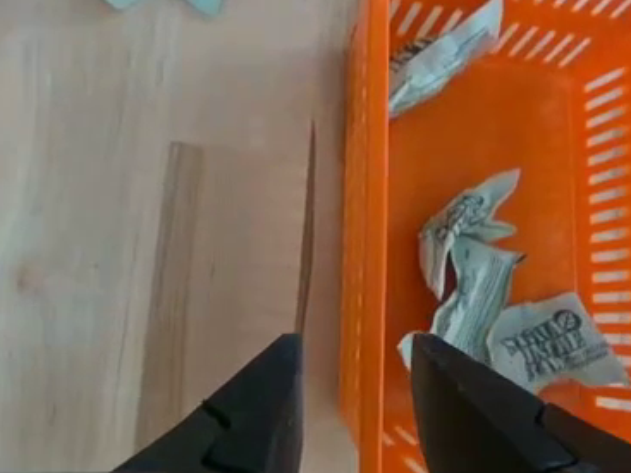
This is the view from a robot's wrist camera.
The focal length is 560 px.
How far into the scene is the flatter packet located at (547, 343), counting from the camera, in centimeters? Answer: I'd say 17.4 cm.
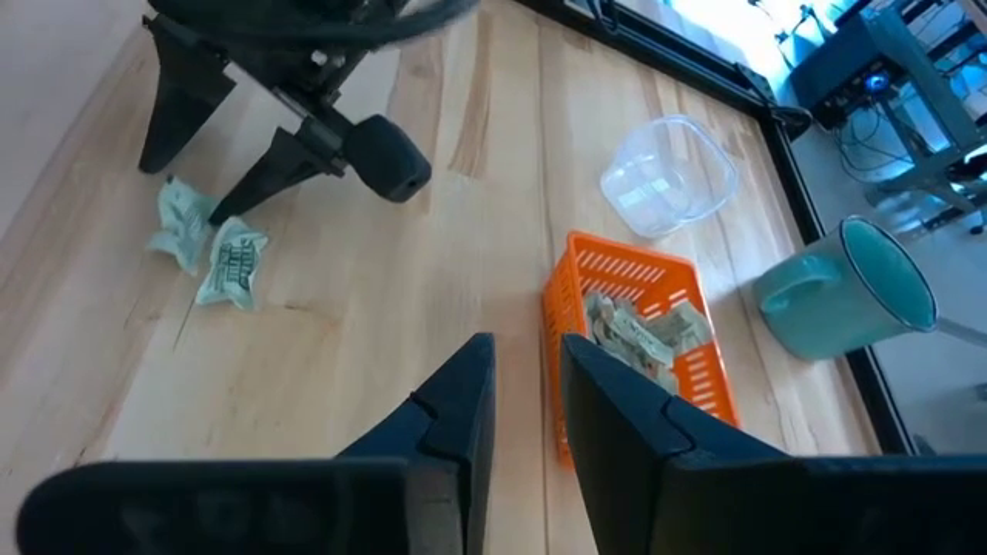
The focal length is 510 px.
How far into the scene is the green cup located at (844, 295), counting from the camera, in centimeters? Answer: I'd say 40.2 cm.
